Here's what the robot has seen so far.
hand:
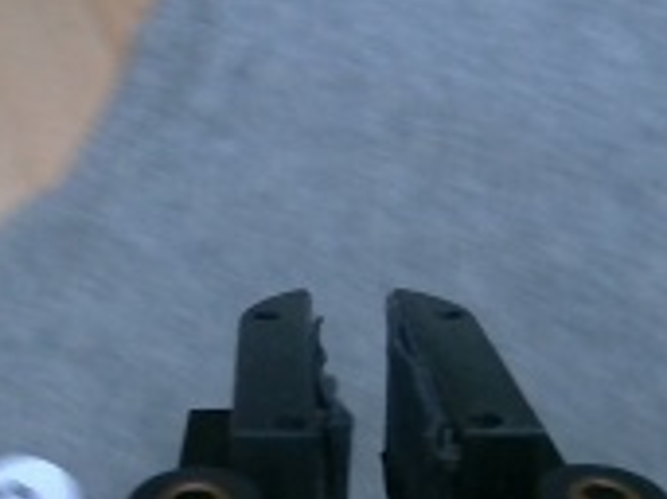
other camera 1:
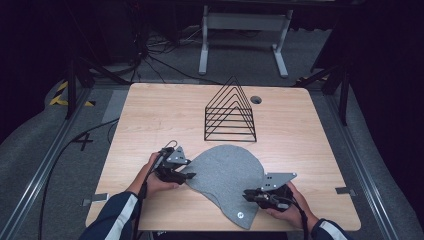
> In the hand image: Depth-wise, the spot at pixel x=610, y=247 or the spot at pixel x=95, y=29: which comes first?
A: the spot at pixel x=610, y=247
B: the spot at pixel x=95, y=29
A
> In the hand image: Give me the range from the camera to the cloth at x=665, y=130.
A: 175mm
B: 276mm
A
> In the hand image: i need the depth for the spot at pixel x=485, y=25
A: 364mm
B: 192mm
B
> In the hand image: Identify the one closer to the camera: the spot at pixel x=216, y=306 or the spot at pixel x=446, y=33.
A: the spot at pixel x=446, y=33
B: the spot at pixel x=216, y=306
B
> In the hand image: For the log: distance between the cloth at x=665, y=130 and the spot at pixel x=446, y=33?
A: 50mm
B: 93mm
A
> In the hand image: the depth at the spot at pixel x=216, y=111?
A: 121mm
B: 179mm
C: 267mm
B
